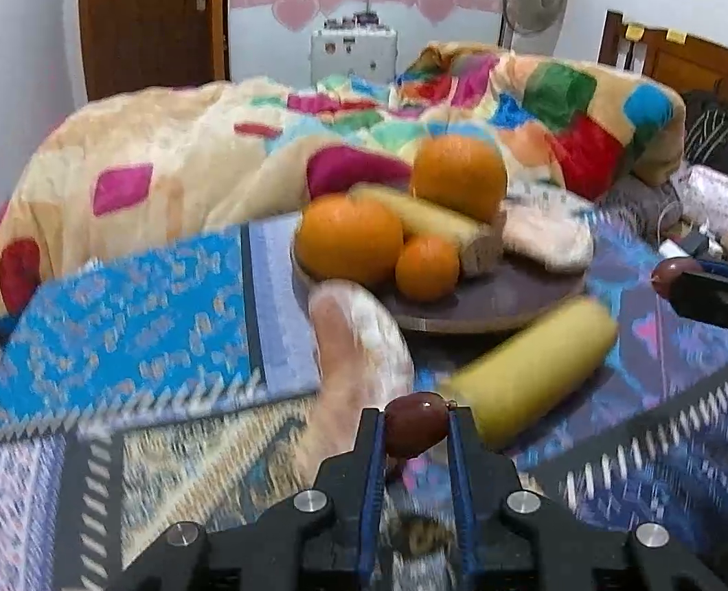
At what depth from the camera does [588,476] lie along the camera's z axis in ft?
0.48

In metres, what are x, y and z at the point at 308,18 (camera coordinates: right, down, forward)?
(-0.306, -1.319, 1.699)

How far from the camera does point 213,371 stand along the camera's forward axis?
0.21m

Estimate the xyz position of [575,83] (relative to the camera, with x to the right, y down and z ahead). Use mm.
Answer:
(372, -396, 630)

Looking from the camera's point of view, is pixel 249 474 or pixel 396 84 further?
pixel 396 84

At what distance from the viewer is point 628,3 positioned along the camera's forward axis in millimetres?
1133

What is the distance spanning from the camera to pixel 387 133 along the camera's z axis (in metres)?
0.62

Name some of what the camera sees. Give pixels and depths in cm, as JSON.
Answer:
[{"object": "yellow cylinder", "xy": [531, 380], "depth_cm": 16.0}, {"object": "dark round plate", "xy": [487, 301], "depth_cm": 23.9}, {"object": "colourful quilt", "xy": [226, 160], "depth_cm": 53.2}, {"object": "small dark red fruit", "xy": [415, 425], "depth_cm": 11.0}, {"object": "blue patterned cloth", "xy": [130, 346], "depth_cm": 22.9}, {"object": "long pale root", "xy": [360, 339], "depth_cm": 17.8}]

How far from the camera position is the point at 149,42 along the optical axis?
76.99 inches

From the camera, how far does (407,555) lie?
0.13 m

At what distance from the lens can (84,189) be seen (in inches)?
19.74

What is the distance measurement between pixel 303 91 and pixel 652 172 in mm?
829

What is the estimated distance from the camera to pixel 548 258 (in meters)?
0.24

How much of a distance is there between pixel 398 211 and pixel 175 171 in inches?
15.20

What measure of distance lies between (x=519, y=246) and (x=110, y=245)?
1.576ft

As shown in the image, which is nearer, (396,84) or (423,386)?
(423,386)

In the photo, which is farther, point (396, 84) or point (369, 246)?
point (396, 84)

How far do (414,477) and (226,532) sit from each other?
0.10 m
